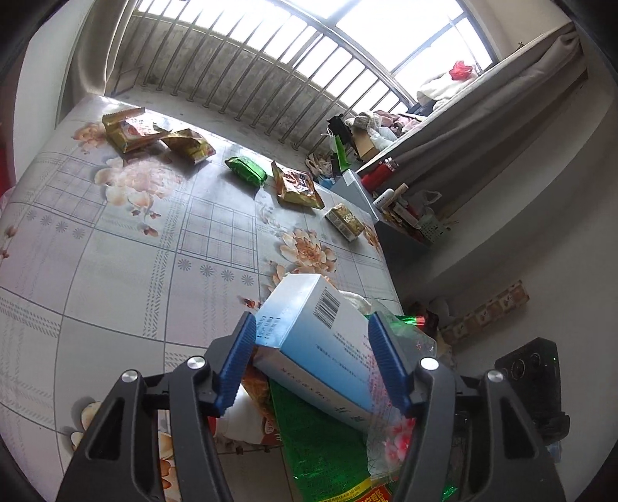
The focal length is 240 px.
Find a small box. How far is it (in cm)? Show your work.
Location: (344, 222)
Opposite edges: (332, 208), (358, 235)
Span in pixels = sqrt((358 - 332)^2 + (235 - 208)^2) = 37 px
Real span ≈ 7.6 cm
Depth = focal length * real span / span in pixels = 240 * 7.6 / 37 = 49.3 cm
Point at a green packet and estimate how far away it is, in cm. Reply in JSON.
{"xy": [245, 170], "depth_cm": 36.0}
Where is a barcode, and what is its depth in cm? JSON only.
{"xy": [326, 307], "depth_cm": 15.9}
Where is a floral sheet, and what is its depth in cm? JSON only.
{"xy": [116, 251], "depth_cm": 17.8}
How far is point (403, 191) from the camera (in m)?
0.984
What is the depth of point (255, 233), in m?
0.320
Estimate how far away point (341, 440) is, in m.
0.127
